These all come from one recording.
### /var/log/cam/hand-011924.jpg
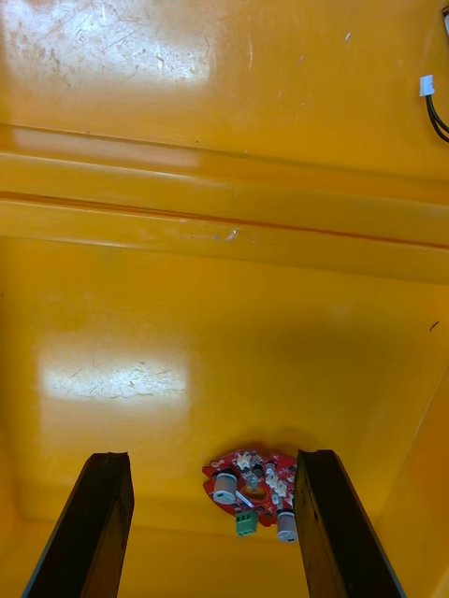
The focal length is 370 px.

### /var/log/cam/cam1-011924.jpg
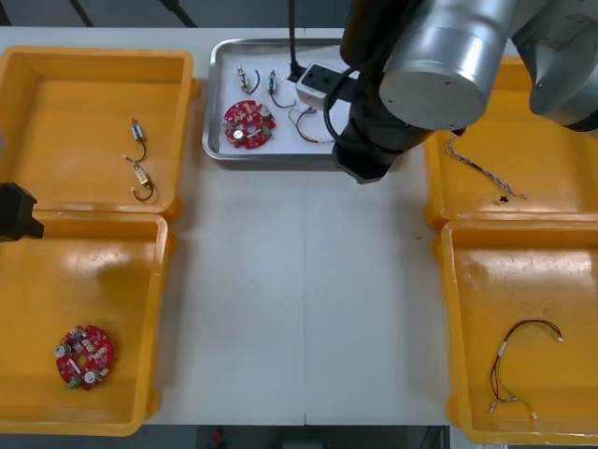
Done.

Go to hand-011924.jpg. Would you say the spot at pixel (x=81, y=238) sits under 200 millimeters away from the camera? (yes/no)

yes

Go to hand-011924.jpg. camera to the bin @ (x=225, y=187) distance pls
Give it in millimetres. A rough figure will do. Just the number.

135

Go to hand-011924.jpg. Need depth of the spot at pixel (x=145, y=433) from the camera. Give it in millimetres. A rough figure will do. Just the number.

268

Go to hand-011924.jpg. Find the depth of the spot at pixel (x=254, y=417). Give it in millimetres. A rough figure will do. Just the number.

259

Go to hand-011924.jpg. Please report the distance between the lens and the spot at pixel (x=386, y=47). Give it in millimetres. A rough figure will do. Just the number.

170

